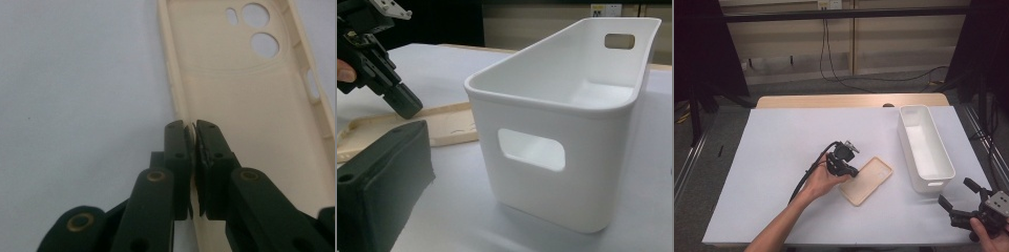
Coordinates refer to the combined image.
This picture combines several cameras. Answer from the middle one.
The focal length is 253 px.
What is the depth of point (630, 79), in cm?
35.8
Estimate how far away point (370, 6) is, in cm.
26.5
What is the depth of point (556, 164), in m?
0.23
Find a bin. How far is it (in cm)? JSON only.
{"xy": [572, 117], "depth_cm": 11.5}
